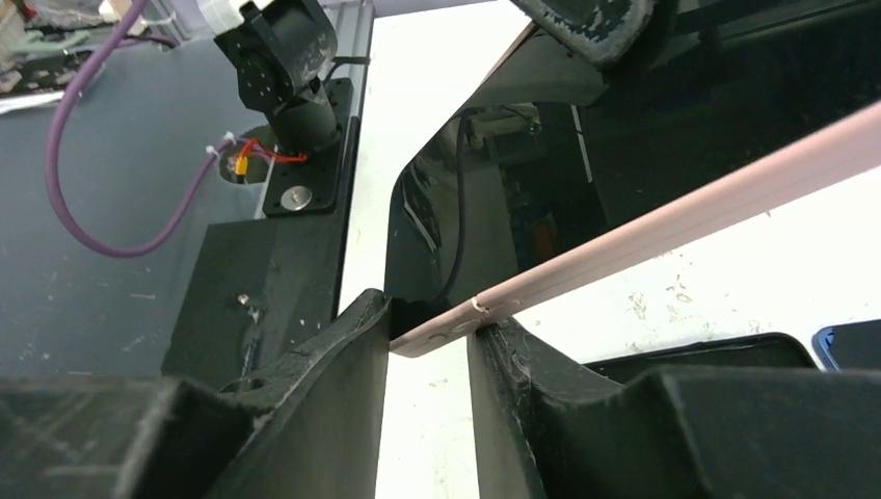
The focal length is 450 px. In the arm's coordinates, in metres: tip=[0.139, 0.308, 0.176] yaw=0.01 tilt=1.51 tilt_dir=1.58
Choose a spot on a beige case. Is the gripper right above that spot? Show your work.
Beige case: at (836, 153)
Spot straight below the gripper: (428, 303)
Gap right in the picture ≈ 0.066 m
Gap up in the picture ≈ -0.032 m, after correcting for the viewing angle (in raw pixels, the point is above the landing spot)
Picture right, in the arm's axes = (cos(yaw), sin(yaw)) = (cos(0.01), sin(0.01)) = (1.000, 0.010)
Picture up, in the arm's axes = (-sin(yaw), cos(yaw)) = (-0.010, 1.000)
Move = gap right · picture right + gap up · picture up = 0.066 · (1.000, 0.010) + (-0.032) · (-0.010, 1.000) = (0.066, -0.031) m
New position = tip + move = (0.139, 0.308) + (0.066, -0.031) = (0.205, 0.277) m
Length of the move = √(0.066² + (-0.031)²) = 0.073 m
Lined up (within 0.02 m)? 0.073 ≥ 0.02, so no
